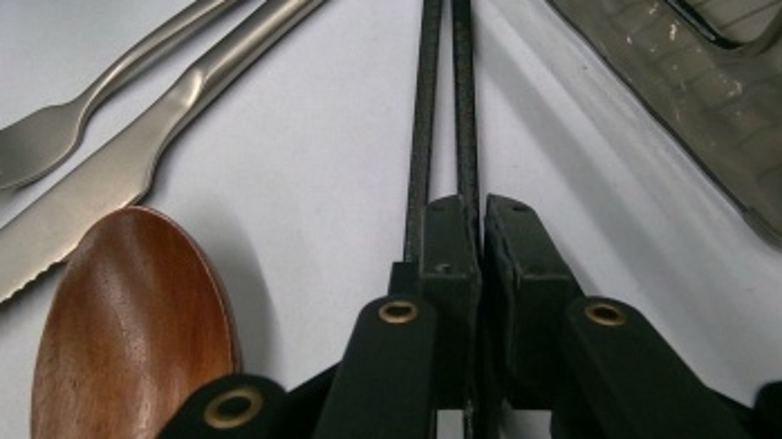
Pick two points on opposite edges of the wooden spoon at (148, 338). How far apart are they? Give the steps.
Physical size: about 4.0 cm
Edge pixels: (43, 338), (234, 338)
Size in pixels = 234 - 43 = 191 px
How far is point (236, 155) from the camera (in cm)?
13.2
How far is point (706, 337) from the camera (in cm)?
10.0
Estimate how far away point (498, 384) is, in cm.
8.1
